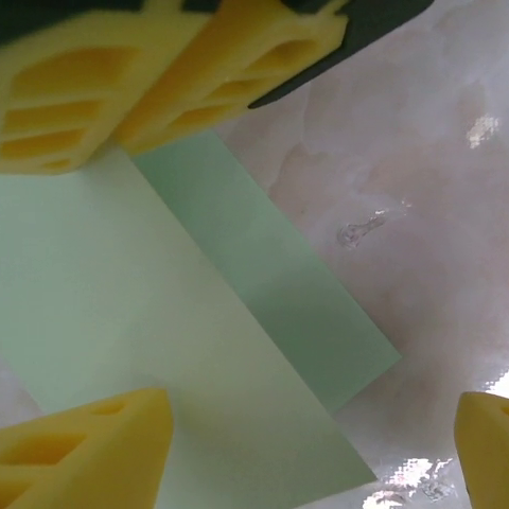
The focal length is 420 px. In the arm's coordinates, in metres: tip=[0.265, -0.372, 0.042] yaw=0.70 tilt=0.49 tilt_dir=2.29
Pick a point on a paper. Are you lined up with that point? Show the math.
Paper: pixel (103, 302)
Spot straight below the gripper: (313, 408)
Error right in the picture ≈ -0.052 m
Error up in the picture ≈ 0.024 m
Picture right, in the arm's axes = (cos(yaw), sin(yaw)) = (cos(0.70), sin(0.70)) = (0.765, 0.644)
Picture up, in the arm's axes = (-sin(yaw), cos(yaw)) = (-0.644, 0.765)
Move = error right × picture right + error up × picture up = -0.052 × (0.765, 0.644) + 0.024 × (-0.644, 0.765) = (-0.055, -0.015) m
Goal = tip + move = (0.265, -0.372) + (-0.055, -0.015) = (0.210, -0.387) m
Distance to move = √((-0.055)² + (-0.015)²) = 0.057 m
Lined up (within 0.02 m)? 0.057 ≥ 0.02, so no
